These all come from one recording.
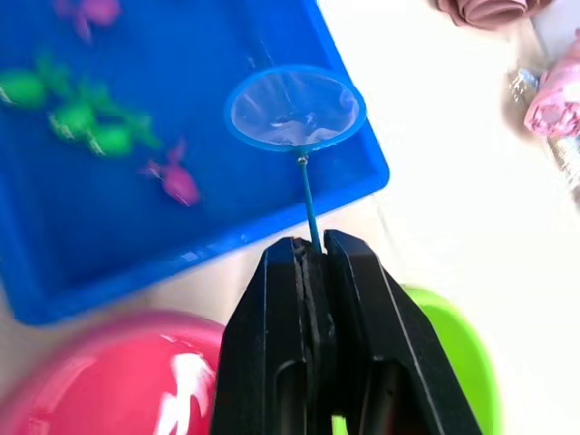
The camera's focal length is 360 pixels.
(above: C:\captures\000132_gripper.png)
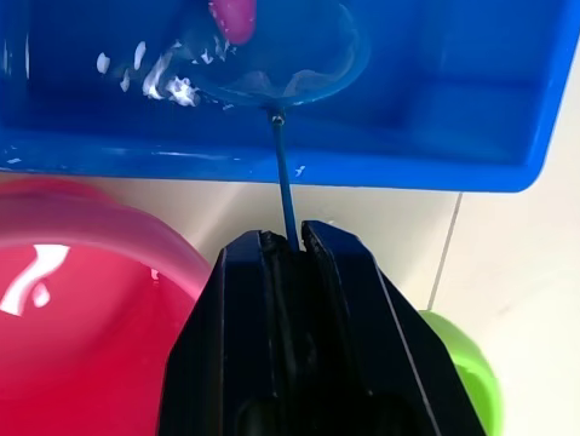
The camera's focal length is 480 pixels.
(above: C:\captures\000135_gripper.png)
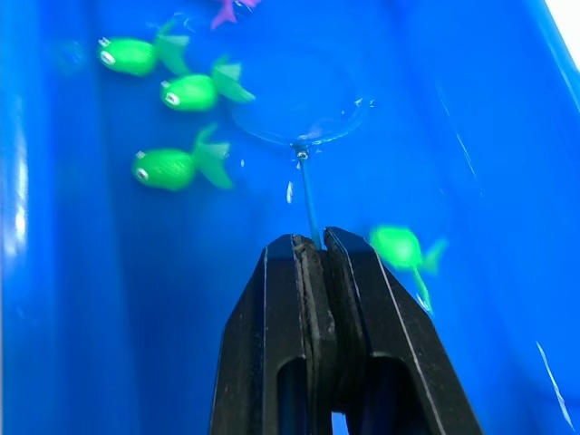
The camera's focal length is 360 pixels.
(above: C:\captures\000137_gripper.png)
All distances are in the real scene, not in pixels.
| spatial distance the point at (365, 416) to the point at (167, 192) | 11.8 centimeters |
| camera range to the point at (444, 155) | 18.7 centimeters |
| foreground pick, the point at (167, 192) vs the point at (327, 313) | The point at (327, 313) |
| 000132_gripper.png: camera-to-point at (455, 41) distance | 42.5 centimeters |
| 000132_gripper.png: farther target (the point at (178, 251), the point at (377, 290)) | The point at (178, 251) |
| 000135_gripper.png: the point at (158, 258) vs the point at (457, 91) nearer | The point at (158, 258) |
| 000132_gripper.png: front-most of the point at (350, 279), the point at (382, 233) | The point at (350, 279) |
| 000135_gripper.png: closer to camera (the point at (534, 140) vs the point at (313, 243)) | The point at (313, 243) |
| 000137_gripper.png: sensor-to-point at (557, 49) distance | 13.8 centimeters |
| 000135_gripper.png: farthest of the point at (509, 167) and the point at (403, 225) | The point at (403, 225) |
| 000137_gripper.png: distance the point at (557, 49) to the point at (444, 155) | 6.4 centimeters |
